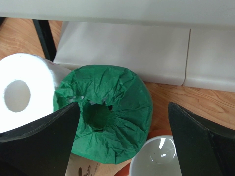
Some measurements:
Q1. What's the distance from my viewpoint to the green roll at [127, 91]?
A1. About 0.167 m.

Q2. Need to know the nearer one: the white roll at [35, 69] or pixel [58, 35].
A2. The white roll at [35, 69].

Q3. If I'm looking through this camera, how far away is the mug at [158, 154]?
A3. About 0.261 m.

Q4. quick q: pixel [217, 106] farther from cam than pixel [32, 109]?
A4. Yep.

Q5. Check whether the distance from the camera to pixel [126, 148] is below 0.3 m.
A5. Yep.

